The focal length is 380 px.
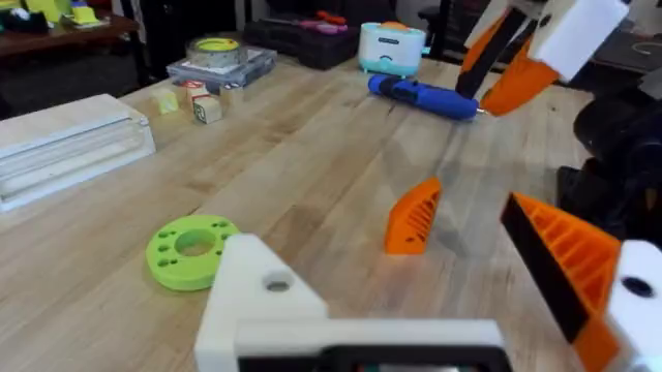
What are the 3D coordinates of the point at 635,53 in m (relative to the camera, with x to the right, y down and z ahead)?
(1.155, -0.513, 1.413)

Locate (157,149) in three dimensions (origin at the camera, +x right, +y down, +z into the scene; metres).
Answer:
(-0.238, -0.056, 0.525)

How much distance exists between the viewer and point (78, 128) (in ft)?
1.513

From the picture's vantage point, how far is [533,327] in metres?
0.334

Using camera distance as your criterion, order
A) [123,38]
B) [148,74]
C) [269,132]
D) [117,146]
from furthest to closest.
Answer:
[123,38] → [148,74] → [269,132] → [117,146]

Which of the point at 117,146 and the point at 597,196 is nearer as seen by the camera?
the point at 597,196

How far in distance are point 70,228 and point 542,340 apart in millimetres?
469

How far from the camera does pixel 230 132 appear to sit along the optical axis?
1.888 feet

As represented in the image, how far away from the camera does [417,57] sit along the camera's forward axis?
2.549 ft

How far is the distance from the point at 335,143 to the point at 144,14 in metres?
2.446

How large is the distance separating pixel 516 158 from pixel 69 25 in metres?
1.510

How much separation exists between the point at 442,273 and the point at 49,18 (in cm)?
158.7

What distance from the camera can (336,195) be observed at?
467 mm

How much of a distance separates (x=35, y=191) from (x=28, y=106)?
2629 mm

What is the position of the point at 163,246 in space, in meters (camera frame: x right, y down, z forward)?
(-0.156, 0.054, 0.359)

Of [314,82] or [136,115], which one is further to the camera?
[314,82]

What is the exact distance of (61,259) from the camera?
14.22 inches

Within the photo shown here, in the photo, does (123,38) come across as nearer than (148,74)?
No

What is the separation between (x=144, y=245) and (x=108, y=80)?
302.4 centimetres

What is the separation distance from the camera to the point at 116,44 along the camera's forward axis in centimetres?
334.6

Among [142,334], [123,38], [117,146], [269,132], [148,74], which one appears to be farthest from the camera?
[123,38]

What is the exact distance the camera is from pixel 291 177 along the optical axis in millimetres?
493

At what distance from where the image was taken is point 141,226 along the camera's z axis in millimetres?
402
